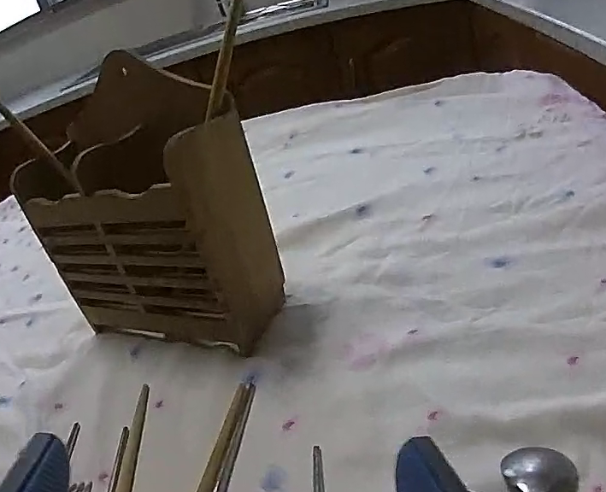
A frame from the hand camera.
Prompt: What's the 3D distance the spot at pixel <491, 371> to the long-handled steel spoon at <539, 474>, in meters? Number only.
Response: 0.068

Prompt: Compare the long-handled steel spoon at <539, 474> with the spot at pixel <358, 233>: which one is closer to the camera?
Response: long-handled steel spoon at <539, 474>

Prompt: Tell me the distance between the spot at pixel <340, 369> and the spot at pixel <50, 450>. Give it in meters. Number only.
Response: 0.205

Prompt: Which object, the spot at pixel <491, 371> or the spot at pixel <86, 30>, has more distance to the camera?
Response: spot at pixel <86, 30>

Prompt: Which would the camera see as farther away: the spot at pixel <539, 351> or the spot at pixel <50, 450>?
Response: spot at pixel <539, 351>

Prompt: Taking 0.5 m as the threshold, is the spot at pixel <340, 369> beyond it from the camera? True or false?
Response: false

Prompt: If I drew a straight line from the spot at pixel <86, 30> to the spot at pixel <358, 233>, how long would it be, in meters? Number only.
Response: 1.829

